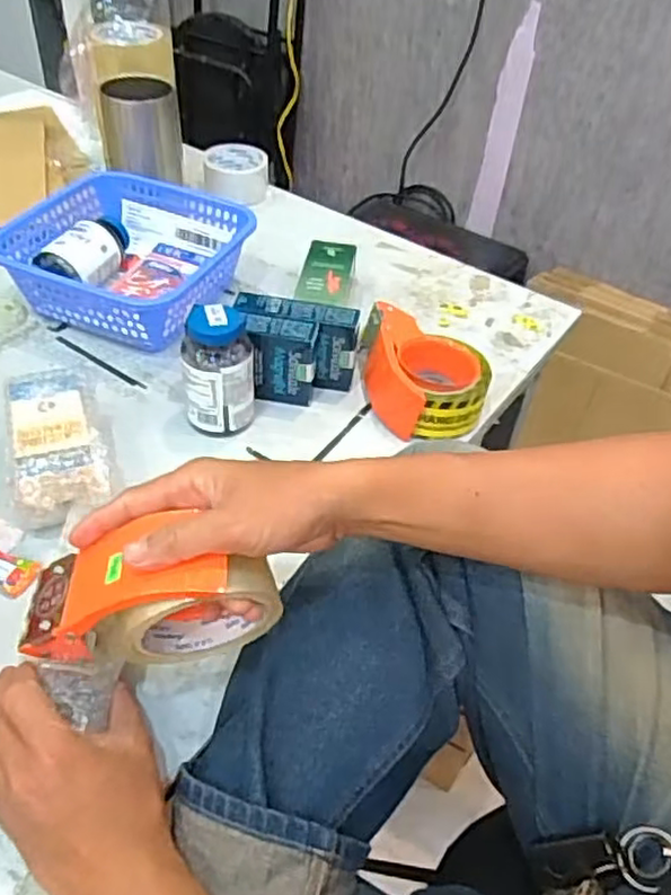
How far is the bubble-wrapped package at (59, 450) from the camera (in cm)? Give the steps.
Opposite edges: (59, 370), (59, 527)
Actual size ~ 13.3 cm
Apparent size = 527 - 370 = 157 px
Focal length ~ 730 px
Distance from the camera = focal length * actual size / apparent size = 730 * 13.3 / 157 = 61.8 cm
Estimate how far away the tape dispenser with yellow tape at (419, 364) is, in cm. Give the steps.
Opposite edges: (401, 309), (401, 440)
Actual size ~ 13.1 cm
Apparent size = 440 - 309 = 131 px
Distance from the camera = focal length * actual size / apparent size = 730 * 13.1 / 131 = 73.0 cm
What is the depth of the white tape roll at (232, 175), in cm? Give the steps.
Opposite edges: (202, 175), (270, 175)
Actual size ~ 9.3 cm
Apparent size = 270 - 202 = 68 px
Distance from the camera = focal length * actual size / apparent size = 730 * 9.3 / 68 = 99.8 cm
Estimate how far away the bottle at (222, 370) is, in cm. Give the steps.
Opposite edges: (213, 303), (223, 437)
Actual size ~ 12.3 cm
Apparent size = sqrt((223 - 213)**2 + (437 - 303)**2) = 134 px
Distance from the camera = focal length * actual size / apparent size = 730 * 12.3 / 134 = 67.0 cm
